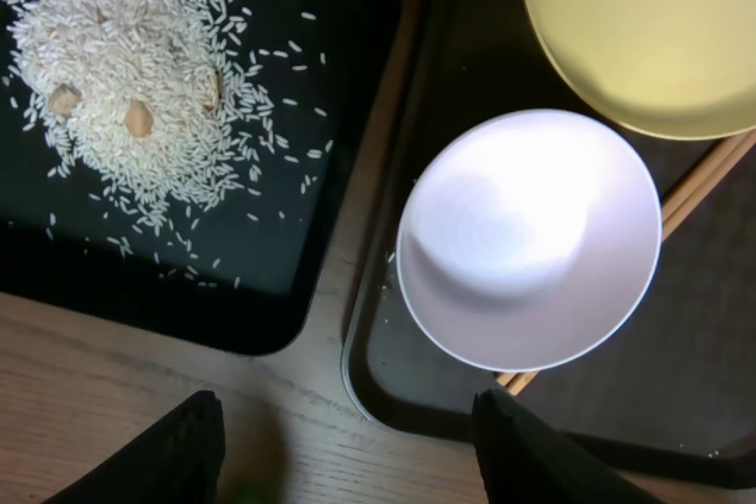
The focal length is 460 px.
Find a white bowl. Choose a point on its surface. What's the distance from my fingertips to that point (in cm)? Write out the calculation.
Where the fingertips would meet: at (340, 414), depth ≈ 9.5 cm
White bowl: at (529, 231), depth ≈ 24.3 cm
Forward = object depth - fingertip depth = 24.3 - 9.5 = 14.8 cm
Right of the fingertips ≈ 10.0 cm
Down from the fingertips ≈ -4.5 cm
Total distance = sqrt(forward^2 + right^2 + down^2) = sqrt(14.8^2 + 10.0^2 + (-4.5)^2) = 18.4 cm
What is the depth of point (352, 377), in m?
0.26
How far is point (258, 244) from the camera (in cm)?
24.2
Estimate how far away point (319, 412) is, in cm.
27.4
